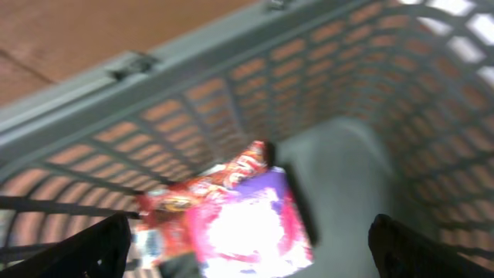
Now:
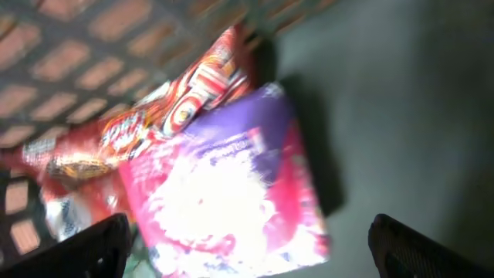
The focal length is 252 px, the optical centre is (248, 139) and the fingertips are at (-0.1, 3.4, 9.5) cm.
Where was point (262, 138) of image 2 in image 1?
[274, 193]
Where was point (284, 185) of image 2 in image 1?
[288, 218]
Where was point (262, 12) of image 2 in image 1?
[272, 134]
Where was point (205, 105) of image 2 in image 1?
[248, 175]
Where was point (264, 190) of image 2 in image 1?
[278, 220]
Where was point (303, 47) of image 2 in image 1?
[290, 150]
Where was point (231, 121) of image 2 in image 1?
[259, 184]
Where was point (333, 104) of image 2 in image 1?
[306, 178]
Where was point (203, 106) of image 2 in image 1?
[247, 176]
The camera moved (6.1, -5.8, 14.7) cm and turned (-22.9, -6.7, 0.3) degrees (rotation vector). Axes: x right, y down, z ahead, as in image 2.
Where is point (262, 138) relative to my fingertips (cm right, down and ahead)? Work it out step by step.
Match in image 1: (274, 193)
Lens distortion: small
Without the rotation = (274, 193) rotated by (22.9, 6.7, -0.3) degrees = (305, 91)
Shift in y = 91 - 138 = -47 px
Pixels from centre = 91 - 139 = -48 px
Depth = (focal length · move down - pixels from centre · move ahead) / shift = (252 · (-5.8) - (-48) · 14.7) / (-47) = (-1461.6 - (-705.6)) / (-47) = -756 / (-47) = 16.1 cm
Right of the camera = (x - centre x) · depth / focal length = (262 - 248) · 16.1 / 252 = 0.9 cm
Down from the camera = (y - centre y) · depth / focal length = (138 - 139) · 16.1 / 252 = -0.1 cm
From the fingertips = (right, down, depth) - fingertips = (0.9, -0.1, 16.1) - (-0.1, 3.4, 9.5) = (1.0, -3.5, 6.6) cm
Is that point where the fingertips would close? no
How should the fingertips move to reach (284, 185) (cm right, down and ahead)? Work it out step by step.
Match in image 1: (288, 218)
Lens distortion: small
Without the rotation = (288, 218) rotated by (22.9, 6.7, -0.3) degrees = (317, 115)
Shift in y = 115 - 185 = -70 px
Pixels from centre = 115 - 139 = -24 px
Depth = (focal length · move down - pixels from centre · move ahead) / shift = (252 · (-5.8) - (-24) · 14.7) / (-70) = (-1461.6 - (-352.8)) / (-70) = -1108.8 / (-70) = 15.8 cm
Right of the camera = (x - centre x) · depth / focal length = (284 - 248) · 15.8 / 252 = 2.3 cm
Down from the camera = (y - centre y) · depth / focal length = (185 - 139) · 15.8 / 252 = 2.9 cm
From the fingertips = (right, down, depth) - fingertips = (2.3, 2.9, 15.8) - (-0.1, 3.4, 9.5) = (2.4, -0.5, 6.3) cm
Is that point where the fingertips would close? no
